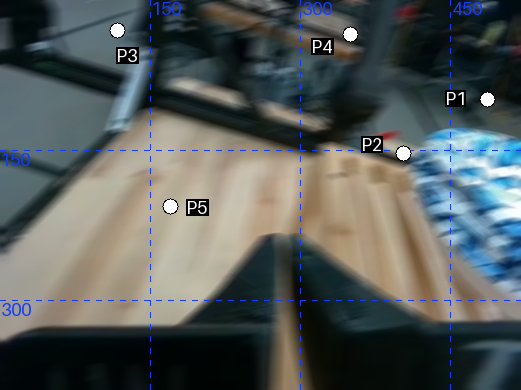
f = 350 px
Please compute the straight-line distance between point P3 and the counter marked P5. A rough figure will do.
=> 3.8m or so.
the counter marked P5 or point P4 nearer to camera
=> The counter marked P5, by the look of it.
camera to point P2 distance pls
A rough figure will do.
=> I'd say 0.8m.
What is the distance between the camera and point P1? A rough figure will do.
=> Approximately 5.0m.
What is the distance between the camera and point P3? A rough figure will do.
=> Around 3.6m.
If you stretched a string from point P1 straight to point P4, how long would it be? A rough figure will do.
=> That's roughly 4.2m.
